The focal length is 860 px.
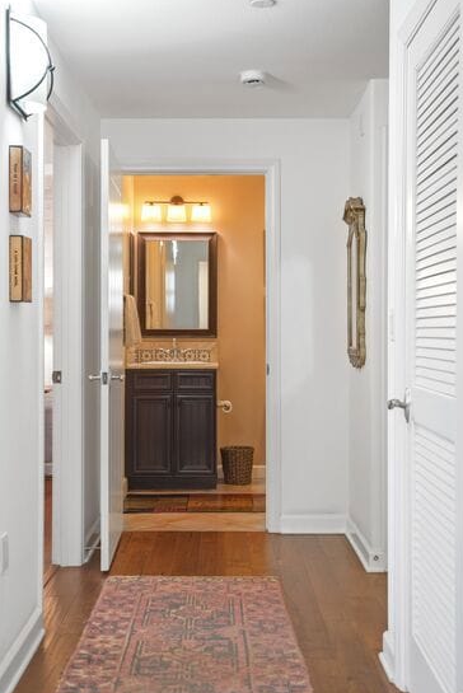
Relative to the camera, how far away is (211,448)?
6.36m

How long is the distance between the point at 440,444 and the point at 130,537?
2.99 meters

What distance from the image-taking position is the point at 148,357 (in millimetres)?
6876

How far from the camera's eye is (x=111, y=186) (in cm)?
437

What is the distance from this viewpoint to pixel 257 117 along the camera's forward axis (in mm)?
5138

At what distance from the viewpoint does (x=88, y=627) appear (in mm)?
3467

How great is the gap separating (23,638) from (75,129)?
243 centimetres

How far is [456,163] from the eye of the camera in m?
2.21

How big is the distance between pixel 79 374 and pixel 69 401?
0.15 meters

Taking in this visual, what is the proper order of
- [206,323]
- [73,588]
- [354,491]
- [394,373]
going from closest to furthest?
[394,373] < [73,588] < [354,491] < [206,323]

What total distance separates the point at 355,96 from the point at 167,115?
1.12 m

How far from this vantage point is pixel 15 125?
2.99m

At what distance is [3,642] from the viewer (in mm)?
2848

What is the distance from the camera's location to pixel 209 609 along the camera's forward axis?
3.71 meters

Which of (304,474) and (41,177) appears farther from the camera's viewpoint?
(304,474)

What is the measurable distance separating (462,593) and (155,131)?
375cm

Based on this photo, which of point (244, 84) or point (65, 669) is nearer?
point (65, 669)

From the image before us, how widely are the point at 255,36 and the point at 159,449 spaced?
3.43 m

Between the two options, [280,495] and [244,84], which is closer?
[244,84]

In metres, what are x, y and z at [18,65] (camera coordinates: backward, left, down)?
(-2.91, 0.73, -0.96)

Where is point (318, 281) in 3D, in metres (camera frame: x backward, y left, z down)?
(-5.20, -0.53, -0.39)

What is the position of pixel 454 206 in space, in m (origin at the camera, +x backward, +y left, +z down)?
(-2.23, -0.58, -0.36)

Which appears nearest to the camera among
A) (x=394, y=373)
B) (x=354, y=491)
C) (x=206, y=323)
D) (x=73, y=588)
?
(x=394, y=373)
